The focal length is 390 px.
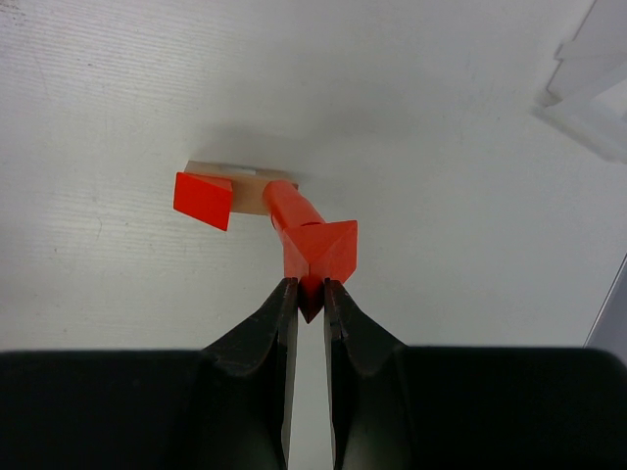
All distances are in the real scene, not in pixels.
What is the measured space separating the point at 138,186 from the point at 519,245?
1.235 ft

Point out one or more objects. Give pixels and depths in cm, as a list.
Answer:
- tan block [253,194]: 26.0 cm
- red wedge [331,253]: 15.7 cm
- red cylinder [286,211]: 20.3 cm

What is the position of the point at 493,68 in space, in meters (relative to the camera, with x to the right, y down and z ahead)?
(0.160, -0.144, 0.333)

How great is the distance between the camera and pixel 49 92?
26.6cm

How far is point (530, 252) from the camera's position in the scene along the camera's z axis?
41.5 centimetres

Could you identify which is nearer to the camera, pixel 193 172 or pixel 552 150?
pixel 193 172

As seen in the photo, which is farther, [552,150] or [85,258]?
[552,150]

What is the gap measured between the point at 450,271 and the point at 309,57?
0.820ft

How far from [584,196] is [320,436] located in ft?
1.281

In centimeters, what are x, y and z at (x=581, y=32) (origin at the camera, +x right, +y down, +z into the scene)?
(23.8, -17.6, 33.4)

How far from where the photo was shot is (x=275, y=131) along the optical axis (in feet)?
1.020

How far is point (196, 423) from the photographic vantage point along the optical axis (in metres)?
0.040

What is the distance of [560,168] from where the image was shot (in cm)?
38.6

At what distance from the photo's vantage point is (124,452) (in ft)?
0.094

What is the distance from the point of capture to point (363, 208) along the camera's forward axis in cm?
35.1

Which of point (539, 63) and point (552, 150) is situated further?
point (552, 150)

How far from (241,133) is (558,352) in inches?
11.66

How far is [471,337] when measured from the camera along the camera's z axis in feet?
1.438
